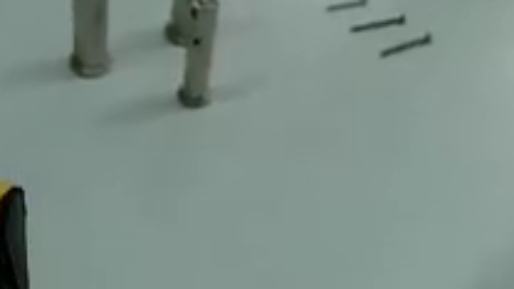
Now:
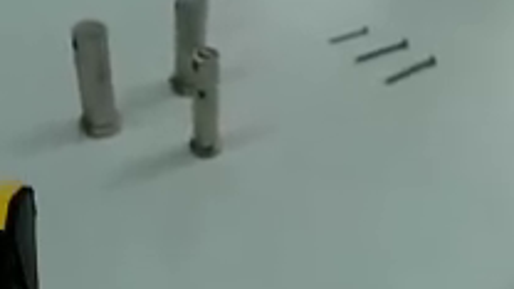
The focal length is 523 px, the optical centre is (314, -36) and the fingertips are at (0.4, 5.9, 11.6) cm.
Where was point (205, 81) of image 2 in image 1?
[202, 30]
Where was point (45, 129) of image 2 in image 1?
[35, 66]
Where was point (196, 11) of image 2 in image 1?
out of view
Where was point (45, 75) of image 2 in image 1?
[41, 12]
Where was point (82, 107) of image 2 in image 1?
[74, 46]
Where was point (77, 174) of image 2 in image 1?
[65, 113]
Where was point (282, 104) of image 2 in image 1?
[276, 64]
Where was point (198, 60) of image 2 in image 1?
[198, 7]
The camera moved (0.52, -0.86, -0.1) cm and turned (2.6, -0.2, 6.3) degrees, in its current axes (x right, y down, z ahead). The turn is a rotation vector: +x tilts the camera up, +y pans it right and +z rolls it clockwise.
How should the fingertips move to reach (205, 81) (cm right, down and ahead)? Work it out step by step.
Match in image 1: (202, 30)
Lens distortion: too large to triangulate
Depth by eye ≈ 24.7 cm
Right of the camera ≈ -5.3 cm
Down from the camera ≈ 5.7 cm
From the fingertips = (right, down, depth) − fingertips = (-5.3, 5.7, 24.7) − (0.4, 5.9, 11.6) = (-5.7, -0.2, 13.1) cm
Between the fingers? no
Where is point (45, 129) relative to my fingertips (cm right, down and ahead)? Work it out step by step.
Match in image 1: (35, 66)
Lens distortion: too large to triangulate
Depth by eye ≈ 25.9 cm
Right of the camera ≈ -15.3 cm
Down from the camera ≈ 9.4 cm
From the fingertips = (right, down, depth) − fingertips = (-15.3, 9.4, 25.9) − (0.4, 5.9, 11.6) = (-15.7, 3.5, 14.3) cm
Between the fingers? no
